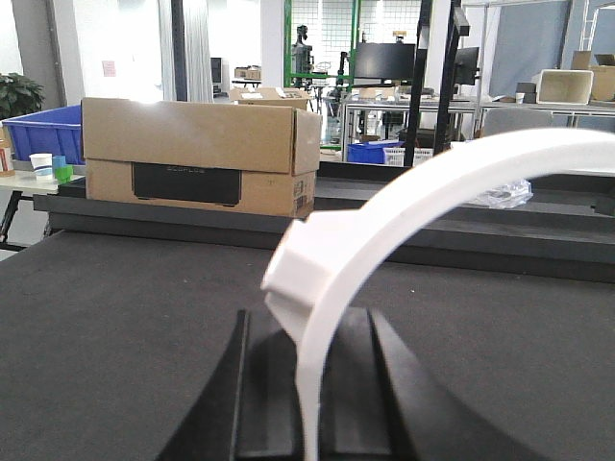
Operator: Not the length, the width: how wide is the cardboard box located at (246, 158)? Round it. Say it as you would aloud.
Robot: twenty-one centimetres
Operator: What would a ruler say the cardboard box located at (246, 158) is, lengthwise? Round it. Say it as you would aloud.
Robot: forty-nine centimetres
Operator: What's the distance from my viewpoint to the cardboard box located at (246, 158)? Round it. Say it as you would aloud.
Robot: ninety-four centimetres
